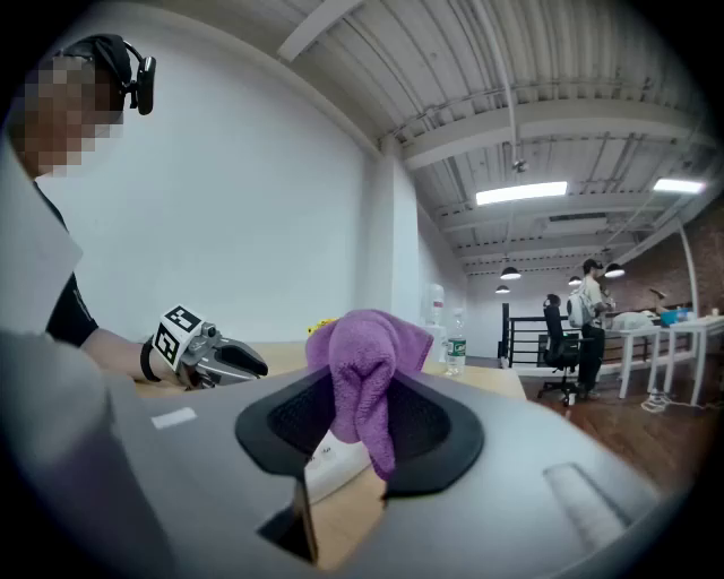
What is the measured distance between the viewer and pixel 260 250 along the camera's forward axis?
810mm

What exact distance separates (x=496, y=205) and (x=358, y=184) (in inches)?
115.25

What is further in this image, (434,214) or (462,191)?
(434,214)

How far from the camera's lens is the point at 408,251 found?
5.118ft

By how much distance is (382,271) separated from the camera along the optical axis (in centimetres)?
136.6

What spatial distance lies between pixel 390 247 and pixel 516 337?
4.600 metres

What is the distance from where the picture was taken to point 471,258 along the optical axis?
4414mm

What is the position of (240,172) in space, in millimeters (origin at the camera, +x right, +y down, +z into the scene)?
(-658, -602, 695)

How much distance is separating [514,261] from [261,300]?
596.5 cm

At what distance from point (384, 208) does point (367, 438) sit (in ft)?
5.281

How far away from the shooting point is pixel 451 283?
12.357ft

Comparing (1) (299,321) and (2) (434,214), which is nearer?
(1) (299,321)

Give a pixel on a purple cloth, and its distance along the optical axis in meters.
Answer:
(365,352), 0.081 meters

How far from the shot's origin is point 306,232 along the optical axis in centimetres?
102.7

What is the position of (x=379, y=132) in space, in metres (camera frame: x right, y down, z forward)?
(0.195, -1.855, 1.665)

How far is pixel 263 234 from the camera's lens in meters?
0.818

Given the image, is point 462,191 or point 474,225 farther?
point 474,225

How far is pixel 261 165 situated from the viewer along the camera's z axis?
78.3cm
